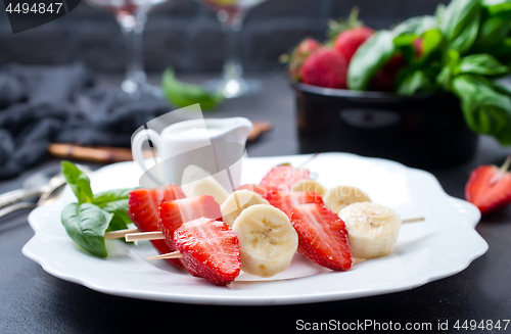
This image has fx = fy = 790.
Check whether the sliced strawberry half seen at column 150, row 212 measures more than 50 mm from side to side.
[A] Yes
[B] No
B
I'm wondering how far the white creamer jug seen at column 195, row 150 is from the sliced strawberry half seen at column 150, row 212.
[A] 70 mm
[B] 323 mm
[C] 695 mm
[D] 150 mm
A
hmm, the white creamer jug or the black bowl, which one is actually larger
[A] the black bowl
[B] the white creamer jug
A
